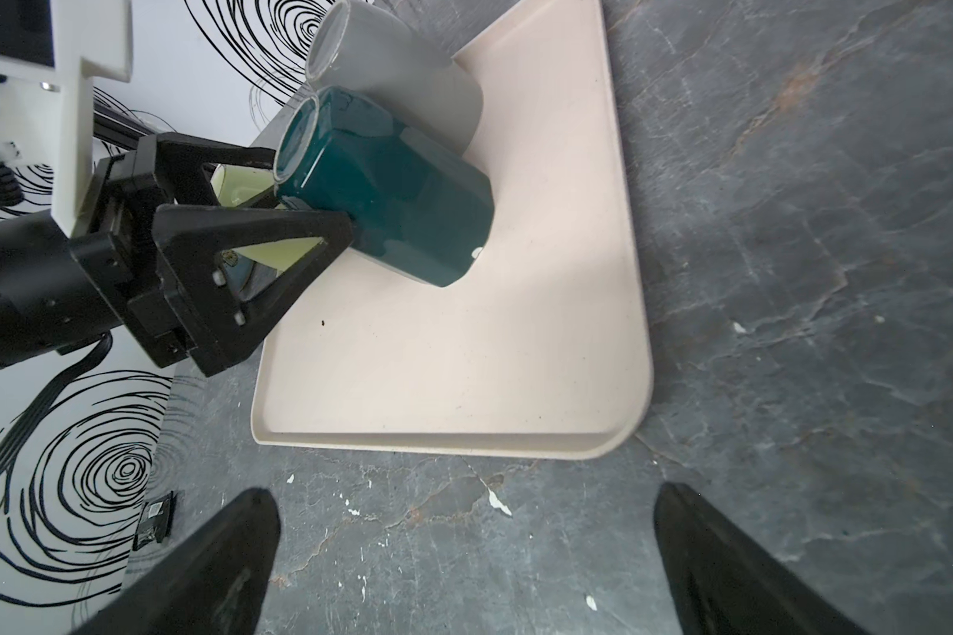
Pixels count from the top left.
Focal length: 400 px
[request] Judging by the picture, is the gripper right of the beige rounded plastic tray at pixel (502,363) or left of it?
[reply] left
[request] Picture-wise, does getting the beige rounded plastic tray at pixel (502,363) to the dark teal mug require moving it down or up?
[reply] up
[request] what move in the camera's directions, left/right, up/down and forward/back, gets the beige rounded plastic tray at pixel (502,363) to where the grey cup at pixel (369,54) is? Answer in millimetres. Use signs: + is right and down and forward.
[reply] (-77, -167, 15)
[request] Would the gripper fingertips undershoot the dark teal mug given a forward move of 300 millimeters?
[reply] No
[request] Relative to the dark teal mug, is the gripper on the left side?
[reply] No
